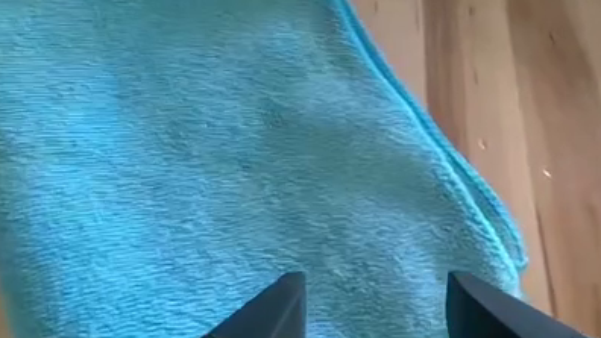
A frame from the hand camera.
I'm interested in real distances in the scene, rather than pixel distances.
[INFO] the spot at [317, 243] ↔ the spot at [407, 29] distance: 122 millimetres
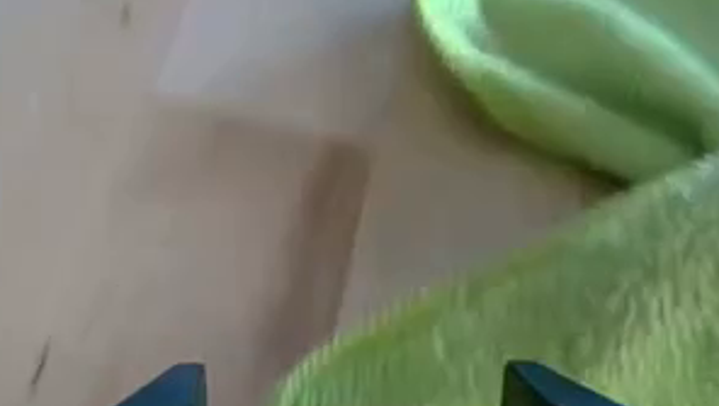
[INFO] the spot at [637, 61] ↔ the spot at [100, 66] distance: 103 millimetres
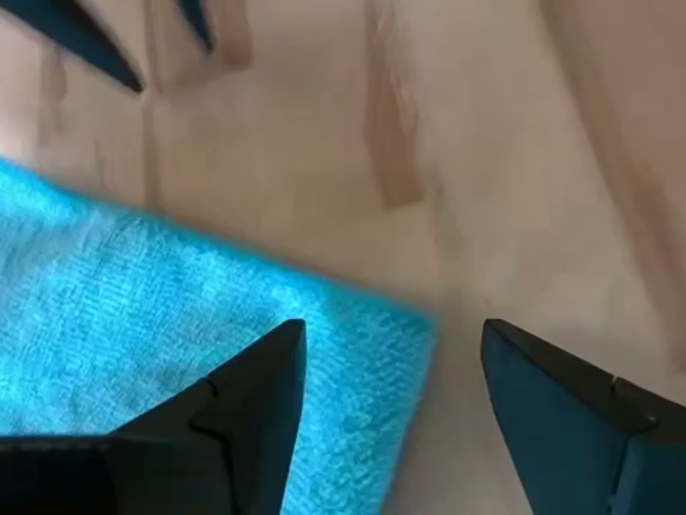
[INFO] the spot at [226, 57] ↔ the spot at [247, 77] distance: 13 millimetres
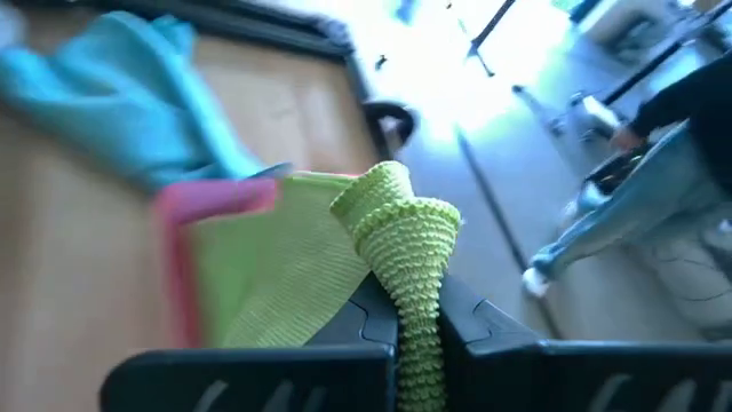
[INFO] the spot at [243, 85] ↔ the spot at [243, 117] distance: 51 millimetres
